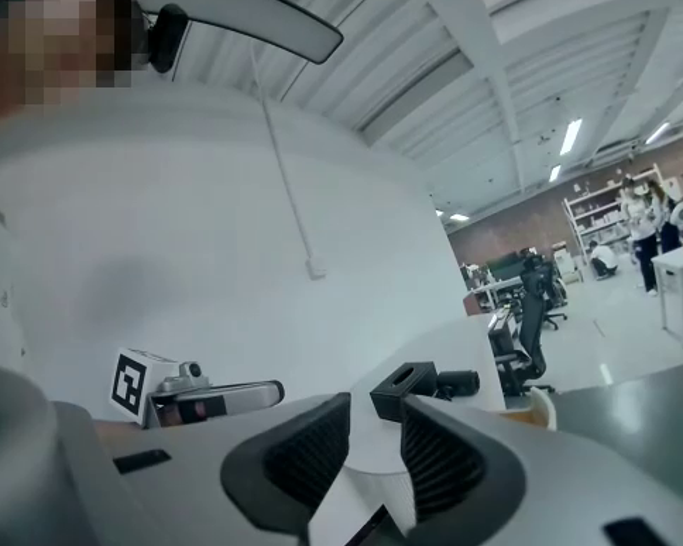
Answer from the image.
real distance the spot at 511,230 to the spot at 490,301:
2.13 meters
estimated depth of the spot at 309,102:
1.35 meters
estimated depth of the spot at 511,230:
4.21 meters
camera depth of the spot at 391,258:
1.43 meters
line length the spot at 391,258 to the spot at 284,150:
0.95 meters
z offset the spot at 490,301 from the spot at 250,246:
2.71 meters
farther object (the spot at 391,133 | the spot at 284,150):
The spot at 391,133
true distance the spot at 250,246 to the spot at 391,133:
1.56 meters
